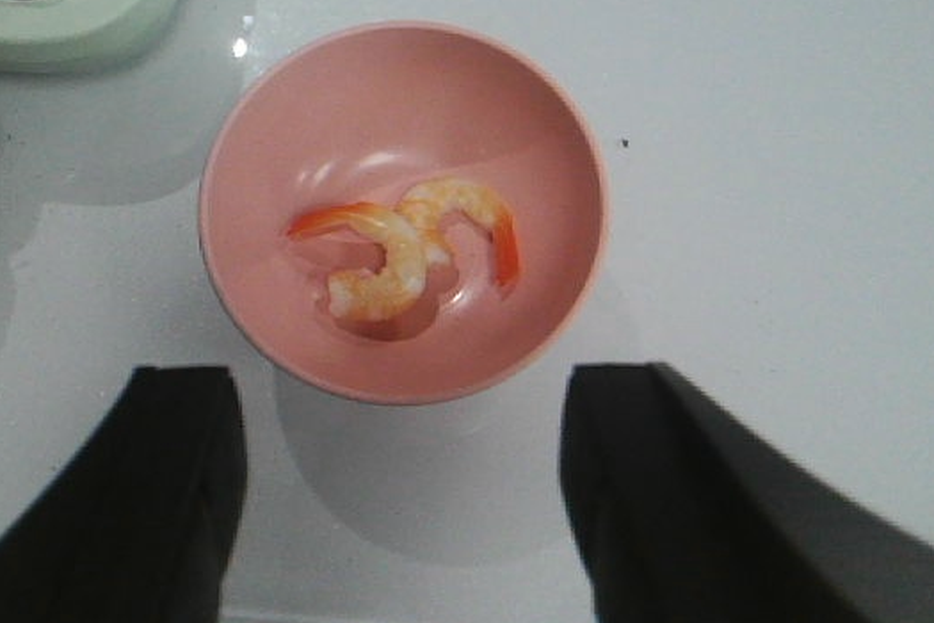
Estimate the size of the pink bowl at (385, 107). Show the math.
True size: about 13.5 cm
Opposite edges: (200, 213), (605, 213)
Size in the image = 605 - 200 = 405 px
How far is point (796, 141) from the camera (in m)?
0.356
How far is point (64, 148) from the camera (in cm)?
36.8
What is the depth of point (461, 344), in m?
0.314
